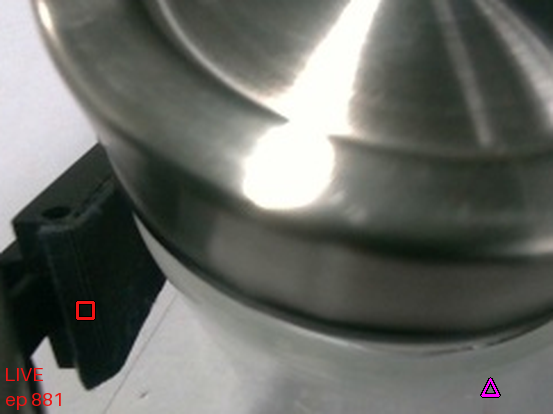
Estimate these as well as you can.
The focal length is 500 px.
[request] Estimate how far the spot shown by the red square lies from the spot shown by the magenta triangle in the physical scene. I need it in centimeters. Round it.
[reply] I get 14 cm.
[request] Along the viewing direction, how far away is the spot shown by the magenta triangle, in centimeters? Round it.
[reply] Estimated at 16 cm.
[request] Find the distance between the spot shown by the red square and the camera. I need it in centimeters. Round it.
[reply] About 8 cm from the camera.
